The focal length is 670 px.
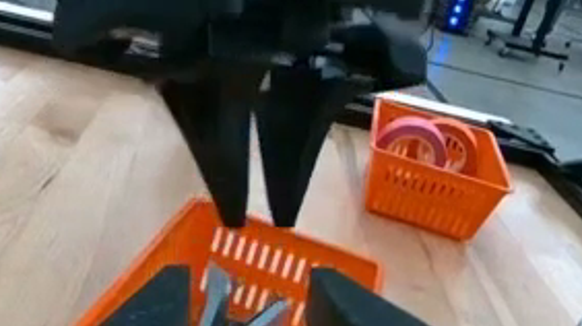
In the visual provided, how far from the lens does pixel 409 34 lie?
1.130ft

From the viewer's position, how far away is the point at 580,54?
4.51 metres

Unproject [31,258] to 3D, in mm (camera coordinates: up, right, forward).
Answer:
(-56, -151, 371)

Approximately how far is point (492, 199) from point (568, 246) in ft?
0.40

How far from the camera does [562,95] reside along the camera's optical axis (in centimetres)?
397.3

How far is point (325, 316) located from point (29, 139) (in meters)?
0.47

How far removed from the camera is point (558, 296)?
1.705ft

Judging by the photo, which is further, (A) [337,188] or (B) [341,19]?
(A) [337,188]

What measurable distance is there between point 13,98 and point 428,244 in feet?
1.24

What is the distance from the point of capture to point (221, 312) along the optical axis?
35.9 centimetres

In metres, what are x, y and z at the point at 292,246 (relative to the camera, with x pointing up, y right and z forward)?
(-0.047, -0.001, 0.374)

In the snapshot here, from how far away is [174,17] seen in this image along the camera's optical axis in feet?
0.81

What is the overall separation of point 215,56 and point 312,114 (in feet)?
0.26

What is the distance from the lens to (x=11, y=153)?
1.581 feet

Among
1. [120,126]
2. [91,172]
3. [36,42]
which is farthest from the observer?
[36,42]

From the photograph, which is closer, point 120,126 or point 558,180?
point 120,126

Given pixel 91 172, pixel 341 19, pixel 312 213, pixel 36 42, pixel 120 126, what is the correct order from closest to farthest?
pixel 341 19, pixel 91 172, pixel 312 213, pixel 120 126, pixel 36 42

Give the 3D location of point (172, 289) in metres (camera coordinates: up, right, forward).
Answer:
(-0.018, -0.017, 0.091)

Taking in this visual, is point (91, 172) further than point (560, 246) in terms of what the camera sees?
No

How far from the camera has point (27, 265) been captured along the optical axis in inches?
14.38

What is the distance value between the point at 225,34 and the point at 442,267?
0.31 metres

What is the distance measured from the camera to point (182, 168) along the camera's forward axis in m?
0.54

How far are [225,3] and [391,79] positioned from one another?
0.12 meters
